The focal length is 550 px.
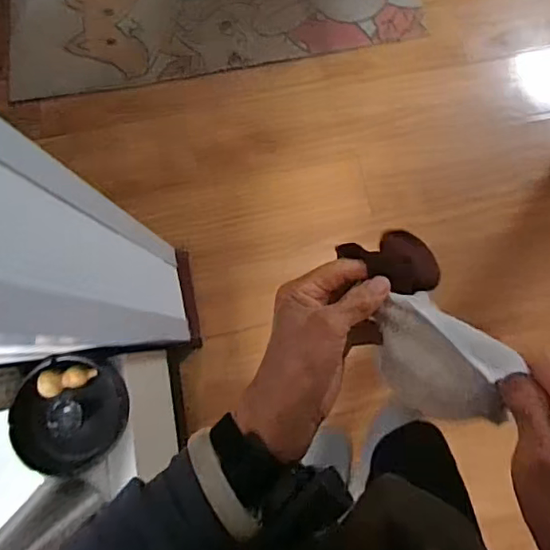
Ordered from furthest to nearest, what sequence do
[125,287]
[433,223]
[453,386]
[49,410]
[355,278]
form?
[433,223] > [125,287] > [49,410] > [355,278] > [453,386]

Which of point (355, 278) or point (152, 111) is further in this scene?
point (152, 111)

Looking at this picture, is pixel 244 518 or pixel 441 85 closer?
pixel 244 518

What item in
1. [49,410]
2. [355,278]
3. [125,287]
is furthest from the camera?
[125,287]

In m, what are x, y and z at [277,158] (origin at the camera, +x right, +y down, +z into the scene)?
(0.009, -0.328, 1.478)

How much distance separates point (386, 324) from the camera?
0.441m

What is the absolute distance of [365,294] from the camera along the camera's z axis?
17.18 inches

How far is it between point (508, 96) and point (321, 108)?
0.529 metres

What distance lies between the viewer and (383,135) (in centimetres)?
147.4

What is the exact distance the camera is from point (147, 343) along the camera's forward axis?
1.234 meters

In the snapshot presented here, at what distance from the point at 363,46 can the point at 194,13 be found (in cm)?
52.0

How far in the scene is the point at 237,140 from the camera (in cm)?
150.1

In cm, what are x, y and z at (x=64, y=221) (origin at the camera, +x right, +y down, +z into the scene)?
(-41.0, -11.4, 111.0)

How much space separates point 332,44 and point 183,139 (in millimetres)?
517

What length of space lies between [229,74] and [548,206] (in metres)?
0.951

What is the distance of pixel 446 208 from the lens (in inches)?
55.22

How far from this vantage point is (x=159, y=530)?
392 millimetres

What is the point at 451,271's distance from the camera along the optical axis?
4.564 feet

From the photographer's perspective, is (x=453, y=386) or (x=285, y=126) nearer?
(x=453, y=386)

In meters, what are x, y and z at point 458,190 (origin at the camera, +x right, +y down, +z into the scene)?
(0.492, -0.229, 1.416)

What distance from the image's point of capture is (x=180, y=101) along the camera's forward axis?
153.2cm

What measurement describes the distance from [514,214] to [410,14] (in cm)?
66.3

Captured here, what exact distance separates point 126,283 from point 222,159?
0.439 meters
